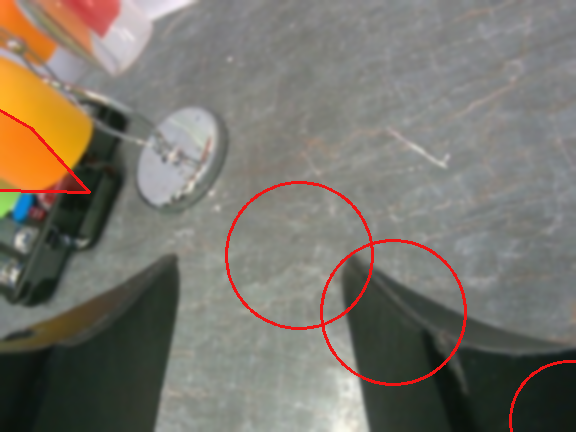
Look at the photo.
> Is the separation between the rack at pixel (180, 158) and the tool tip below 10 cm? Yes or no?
no
